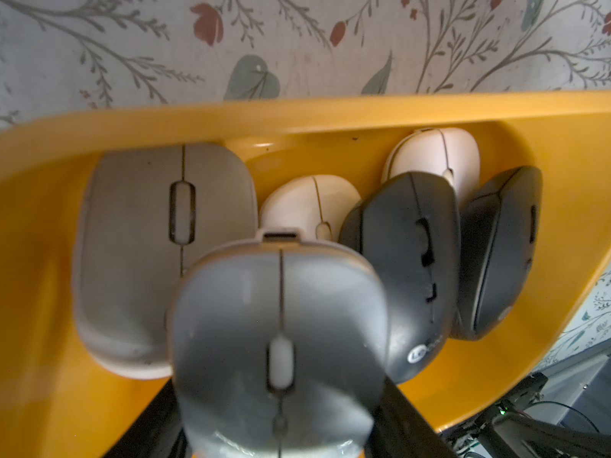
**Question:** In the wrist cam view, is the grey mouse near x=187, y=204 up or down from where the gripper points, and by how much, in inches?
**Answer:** 2.3 inches up

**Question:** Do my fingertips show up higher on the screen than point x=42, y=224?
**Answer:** No

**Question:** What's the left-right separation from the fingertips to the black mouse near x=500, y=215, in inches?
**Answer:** 3.8 inches to the right

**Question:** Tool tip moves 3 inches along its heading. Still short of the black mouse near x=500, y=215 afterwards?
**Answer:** No

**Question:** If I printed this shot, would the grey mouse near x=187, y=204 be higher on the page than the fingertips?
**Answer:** Yes

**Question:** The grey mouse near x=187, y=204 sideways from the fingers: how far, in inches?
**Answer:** 1.1 inches to the left

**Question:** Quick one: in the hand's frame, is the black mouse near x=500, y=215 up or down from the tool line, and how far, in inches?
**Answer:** 1.7 inches up

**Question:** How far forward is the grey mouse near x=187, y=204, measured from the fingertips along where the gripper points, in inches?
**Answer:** 0.5 inches

